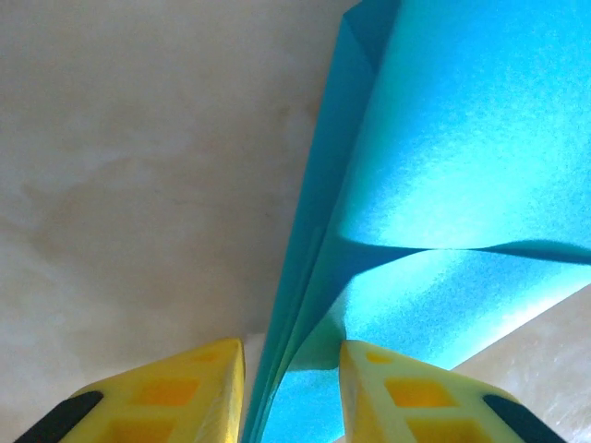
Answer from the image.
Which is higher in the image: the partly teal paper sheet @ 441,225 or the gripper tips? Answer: the partly teal paper sheet @ 441,225
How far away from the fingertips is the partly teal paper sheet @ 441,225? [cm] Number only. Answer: 5.0
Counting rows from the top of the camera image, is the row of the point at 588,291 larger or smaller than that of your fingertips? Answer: smaller
